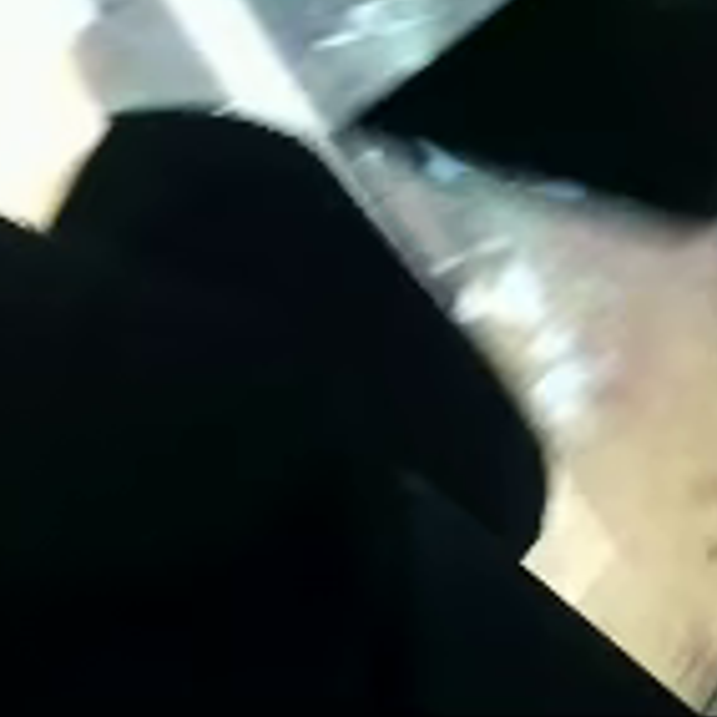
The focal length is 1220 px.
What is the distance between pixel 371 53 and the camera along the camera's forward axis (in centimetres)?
49.0

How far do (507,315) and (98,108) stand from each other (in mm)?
180

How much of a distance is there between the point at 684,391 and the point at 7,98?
0.304 m

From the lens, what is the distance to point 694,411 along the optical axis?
525 mm

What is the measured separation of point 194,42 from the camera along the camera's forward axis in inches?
17.52

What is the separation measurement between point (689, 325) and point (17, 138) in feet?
0.993

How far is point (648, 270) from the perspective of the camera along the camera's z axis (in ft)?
1.770

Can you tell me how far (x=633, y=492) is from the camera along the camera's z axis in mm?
492

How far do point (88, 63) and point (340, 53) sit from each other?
0.109 metres

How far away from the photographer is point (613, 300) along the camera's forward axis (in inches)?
20.52

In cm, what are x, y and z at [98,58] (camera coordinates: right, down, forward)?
(-9.1, -10.6, 42.2)

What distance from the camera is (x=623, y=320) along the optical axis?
521 millimetres

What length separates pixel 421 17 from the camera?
0.513 metres

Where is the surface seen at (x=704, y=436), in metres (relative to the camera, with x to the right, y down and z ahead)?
(0.148, 0.034, 0.524)

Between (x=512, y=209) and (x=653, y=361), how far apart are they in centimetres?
9.0

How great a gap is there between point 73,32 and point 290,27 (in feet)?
0.300

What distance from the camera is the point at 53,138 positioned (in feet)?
1.320

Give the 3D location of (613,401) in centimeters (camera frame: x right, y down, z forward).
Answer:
(10.5, 1.8, 50.2)
